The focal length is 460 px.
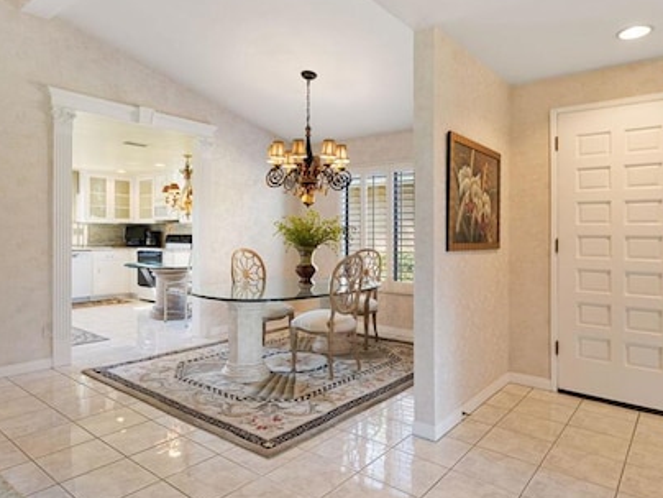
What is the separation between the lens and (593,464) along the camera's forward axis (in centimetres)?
260

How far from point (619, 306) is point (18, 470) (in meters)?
3.90

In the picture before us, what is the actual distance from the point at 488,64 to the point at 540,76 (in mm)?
506

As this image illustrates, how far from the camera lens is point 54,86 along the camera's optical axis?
13.1 feet

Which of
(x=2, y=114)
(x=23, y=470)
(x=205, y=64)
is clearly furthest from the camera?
(x=205, y=64)

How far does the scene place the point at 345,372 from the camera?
405 centimetres

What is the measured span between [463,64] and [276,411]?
2652 mm

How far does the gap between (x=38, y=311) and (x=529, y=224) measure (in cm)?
424

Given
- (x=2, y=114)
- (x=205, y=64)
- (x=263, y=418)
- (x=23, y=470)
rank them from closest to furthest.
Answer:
1. (x=23, y=470)
2. (x=263, y=418)
3. (x=2, y=114)
4. (x=205, y=64)

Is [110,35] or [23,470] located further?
[110,35]

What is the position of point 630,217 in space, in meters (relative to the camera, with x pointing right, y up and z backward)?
(2.10, 0.22, -3.37)

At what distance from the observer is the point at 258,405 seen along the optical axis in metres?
3.24

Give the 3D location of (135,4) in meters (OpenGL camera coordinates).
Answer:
(-1.63, 2.02, -3.70)

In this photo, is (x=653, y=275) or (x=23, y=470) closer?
(x=23, y=470)

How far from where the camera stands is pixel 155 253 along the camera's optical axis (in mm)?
8357

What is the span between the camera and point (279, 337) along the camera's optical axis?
17.9 ft

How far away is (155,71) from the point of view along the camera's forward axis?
4763 mm

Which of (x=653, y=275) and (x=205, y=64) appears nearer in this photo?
(x=653, y=275)

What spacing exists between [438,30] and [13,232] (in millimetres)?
3691

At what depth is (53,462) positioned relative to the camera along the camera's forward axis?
2.43 meters

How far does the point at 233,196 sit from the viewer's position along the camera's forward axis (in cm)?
558

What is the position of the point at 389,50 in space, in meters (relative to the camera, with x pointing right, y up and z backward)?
(0.48, 1.66, -3.85)

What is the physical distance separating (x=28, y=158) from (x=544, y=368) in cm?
463
